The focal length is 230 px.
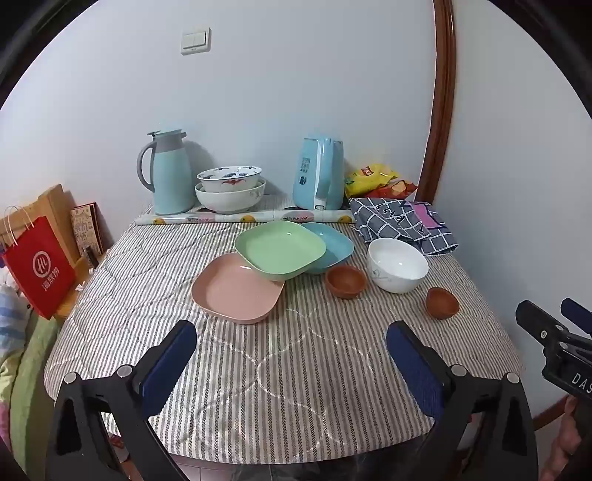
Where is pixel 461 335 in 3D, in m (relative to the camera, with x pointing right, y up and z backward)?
(0.304, -0.139, -0.309)

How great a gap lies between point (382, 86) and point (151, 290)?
83.5 centimetres

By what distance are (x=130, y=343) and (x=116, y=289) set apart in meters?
0.144

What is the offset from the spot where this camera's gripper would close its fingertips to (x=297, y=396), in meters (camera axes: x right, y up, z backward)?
(0.006, -0.137, -0.113)

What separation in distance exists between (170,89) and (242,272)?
1.994 ft

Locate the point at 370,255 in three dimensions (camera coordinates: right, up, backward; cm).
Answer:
(14.6, 0.5, -40.8)

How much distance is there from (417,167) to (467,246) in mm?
343

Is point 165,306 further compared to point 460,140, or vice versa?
point 460,140

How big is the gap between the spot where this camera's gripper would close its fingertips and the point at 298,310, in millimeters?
230

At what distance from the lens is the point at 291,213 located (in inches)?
22.05

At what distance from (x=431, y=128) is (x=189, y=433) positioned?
1.001 metres

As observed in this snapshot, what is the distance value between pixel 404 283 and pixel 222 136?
62.2cm

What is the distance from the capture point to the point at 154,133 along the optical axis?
1.487 feet

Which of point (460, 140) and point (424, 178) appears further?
point (424, 178)

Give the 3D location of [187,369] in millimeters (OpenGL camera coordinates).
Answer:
(-142, -151, -256)

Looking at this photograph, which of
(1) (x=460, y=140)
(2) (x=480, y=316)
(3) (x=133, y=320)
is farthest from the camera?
(1) (x=460, y=140)

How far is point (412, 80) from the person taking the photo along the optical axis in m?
0.507

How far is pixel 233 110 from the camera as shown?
550 mm

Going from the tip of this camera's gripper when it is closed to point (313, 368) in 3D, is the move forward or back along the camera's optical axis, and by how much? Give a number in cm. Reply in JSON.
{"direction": "forward", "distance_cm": 14.5}

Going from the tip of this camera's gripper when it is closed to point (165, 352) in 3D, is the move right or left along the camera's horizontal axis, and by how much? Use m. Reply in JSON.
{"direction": "left", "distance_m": 0.052}

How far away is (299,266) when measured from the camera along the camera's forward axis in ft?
1.267

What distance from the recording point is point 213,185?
0.517m

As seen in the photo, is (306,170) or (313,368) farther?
(306,170)

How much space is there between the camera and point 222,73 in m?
0.474

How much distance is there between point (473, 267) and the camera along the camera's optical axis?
540mm

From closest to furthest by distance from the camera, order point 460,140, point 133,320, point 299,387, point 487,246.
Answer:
point 299,387 → point 133,320 → point 487,246 → point 460,140

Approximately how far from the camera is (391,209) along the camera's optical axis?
0.545 metres
